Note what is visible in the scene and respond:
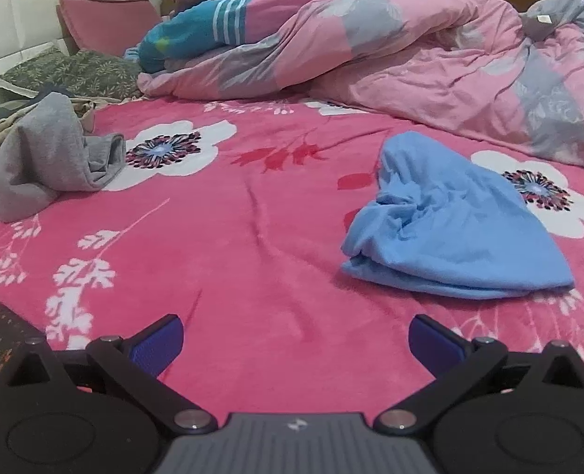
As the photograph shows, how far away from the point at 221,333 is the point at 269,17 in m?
0.70

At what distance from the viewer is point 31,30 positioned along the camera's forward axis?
70.8 centimetres

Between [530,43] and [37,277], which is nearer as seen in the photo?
[37,277]

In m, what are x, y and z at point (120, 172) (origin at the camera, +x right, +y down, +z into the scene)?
(-0.257, -0.097, 0.473)

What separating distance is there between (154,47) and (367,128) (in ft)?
2.08

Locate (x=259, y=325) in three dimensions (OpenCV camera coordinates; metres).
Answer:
(-0.024, 0.065, 0.251)

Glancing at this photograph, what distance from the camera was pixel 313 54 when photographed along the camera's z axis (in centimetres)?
65.1

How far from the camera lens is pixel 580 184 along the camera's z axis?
1.518 feet

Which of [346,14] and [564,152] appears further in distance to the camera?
[346,14]

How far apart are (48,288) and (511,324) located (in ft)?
1.36

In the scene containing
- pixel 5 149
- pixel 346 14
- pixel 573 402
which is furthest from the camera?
pixel 346 14

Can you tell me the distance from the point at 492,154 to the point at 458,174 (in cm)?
26.3

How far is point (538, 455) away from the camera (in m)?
0.04

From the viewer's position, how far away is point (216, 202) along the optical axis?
39.6cm

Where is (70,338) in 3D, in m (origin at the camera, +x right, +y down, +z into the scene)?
(-0.173, 0.079, 0.224)

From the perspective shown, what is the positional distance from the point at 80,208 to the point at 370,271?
0.36 meters

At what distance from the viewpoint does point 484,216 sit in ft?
1.04

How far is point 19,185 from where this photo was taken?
1.178 ft

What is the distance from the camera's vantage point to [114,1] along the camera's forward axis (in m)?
1.02

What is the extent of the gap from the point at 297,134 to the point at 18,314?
1.589ft

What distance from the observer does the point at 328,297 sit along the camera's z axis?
274mm

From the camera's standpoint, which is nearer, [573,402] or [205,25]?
[573,402]

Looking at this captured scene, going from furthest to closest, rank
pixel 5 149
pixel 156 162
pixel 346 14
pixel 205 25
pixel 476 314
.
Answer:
pixel 205 25 → pixel 346 14 → pixel 156 162 → pixel 5 149 → pixel 476 314
